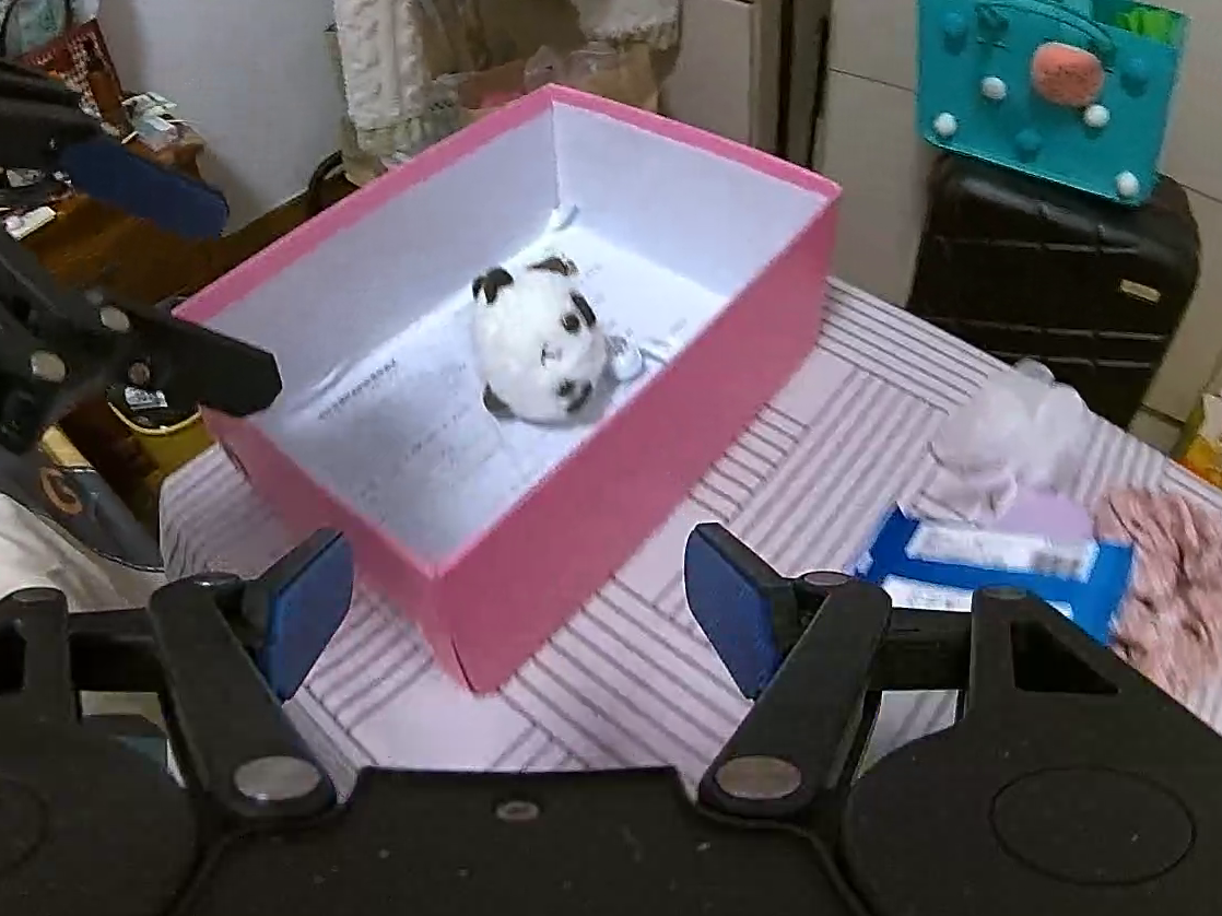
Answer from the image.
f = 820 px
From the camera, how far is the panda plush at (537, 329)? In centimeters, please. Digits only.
39.5

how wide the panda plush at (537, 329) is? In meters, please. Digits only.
0.064

